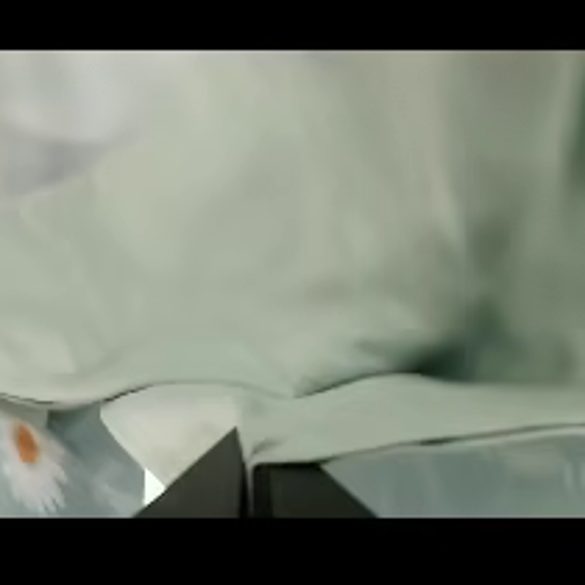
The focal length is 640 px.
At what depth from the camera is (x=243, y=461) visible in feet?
0.538

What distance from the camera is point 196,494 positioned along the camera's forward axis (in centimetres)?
13.8

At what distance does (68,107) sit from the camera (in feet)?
1.357

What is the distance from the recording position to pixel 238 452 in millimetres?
167

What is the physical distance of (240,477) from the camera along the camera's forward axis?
0.155 meters

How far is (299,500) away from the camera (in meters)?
0.138

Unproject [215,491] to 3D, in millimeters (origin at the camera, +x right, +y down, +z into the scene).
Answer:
(-17, 45, 140)

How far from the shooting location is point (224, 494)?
139mm

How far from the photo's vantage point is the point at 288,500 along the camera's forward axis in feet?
0.456

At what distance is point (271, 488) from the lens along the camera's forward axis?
0.507 ft
